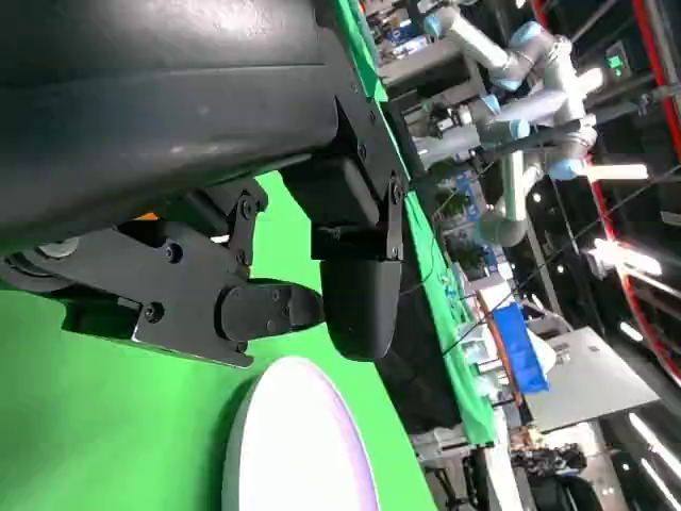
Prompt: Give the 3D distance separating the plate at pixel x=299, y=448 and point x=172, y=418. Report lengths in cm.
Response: 12.8

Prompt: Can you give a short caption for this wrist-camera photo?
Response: A black gripper is poised near a pale round object in a busy robotics workspace.

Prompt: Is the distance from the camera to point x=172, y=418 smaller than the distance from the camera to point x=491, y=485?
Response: Yep.

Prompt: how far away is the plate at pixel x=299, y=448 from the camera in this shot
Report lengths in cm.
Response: 31.5

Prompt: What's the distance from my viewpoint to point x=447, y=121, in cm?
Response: 163.4

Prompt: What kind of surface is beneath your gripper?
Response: A bright green, flat surface is beneath my gripper.

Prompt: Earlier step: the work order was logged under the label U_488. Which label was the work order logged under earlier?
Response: The work order was logged under the label U_488.

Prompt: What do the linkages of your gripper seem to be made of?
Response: They seem to be made of black-finished metal, held together with screws.

